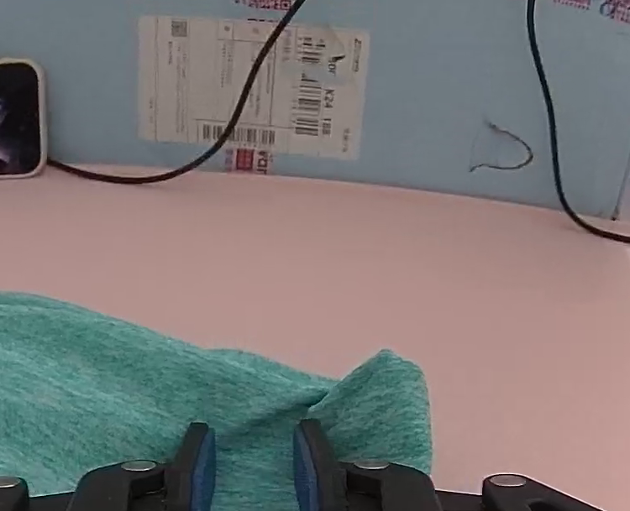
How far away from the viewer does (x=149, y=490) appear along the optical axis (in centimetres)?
9.0

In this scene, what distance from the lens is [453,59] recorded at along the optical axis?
327 millimetres

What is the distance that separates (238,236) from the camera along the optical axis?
0.301 m

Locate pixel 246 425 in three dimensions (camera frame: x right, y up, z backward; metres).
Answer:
(-0.016, -0.040, -0.143)

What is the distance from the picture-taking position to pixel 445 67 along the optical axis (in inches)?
12.95

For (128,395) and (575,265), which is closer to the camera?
(128,395)

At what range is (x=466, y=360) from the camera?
0.231 metres

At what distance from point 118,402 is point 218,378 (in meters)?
0.026

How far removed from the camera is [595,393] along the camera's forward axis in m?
0.220

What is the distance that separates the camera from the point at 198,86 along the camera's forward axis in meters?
0.342

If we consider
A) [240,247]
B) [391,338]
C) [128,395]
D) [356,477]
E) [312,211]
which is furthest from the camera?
[312,211]

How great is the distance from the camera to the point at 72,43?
13.00 inches

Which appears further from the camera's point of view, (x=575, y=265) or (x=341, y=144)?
(x=341, y=144)

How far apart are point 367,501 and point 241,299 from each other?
0.168 metres

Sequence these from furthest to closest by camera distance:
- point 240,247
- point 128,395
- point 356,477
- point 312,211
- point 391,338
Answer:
point 312,211 > point 240,247 > point 391,338 > point 128,395 > point 356,477

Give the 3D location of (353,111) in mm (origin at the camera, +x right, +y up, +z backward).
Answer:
(22, 81, -345)

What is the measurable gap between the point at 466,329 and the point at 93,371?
153mm

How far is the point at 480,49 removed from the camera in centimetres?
32.2

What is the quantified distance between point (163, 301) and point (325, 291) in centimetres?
6.8

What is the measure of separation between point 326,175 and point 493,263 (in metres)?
0.114

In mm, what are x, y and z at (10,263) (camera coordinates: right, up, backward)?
(-139, -2, -262)

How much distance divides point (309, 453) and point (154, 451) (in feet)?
0.157

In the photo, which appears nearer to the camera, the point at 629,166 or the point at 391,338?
the point at 391,338
